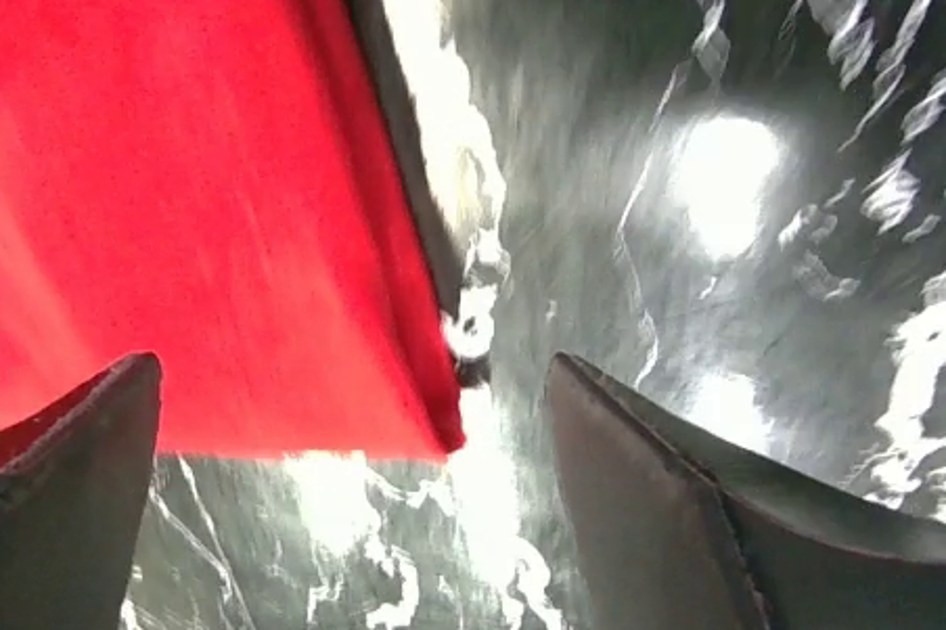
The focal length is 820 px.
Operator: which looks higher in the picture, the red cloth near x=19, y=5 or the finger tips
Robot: The red cloth near x=19, y=5
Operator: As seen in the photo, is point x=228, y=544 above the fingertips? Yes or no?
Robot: No
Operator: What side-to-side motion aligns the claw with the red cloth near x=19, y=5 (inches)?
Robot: Left 3.0 inches
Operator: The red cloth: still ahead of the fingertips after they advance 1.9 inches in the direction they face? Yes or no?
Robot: Yes
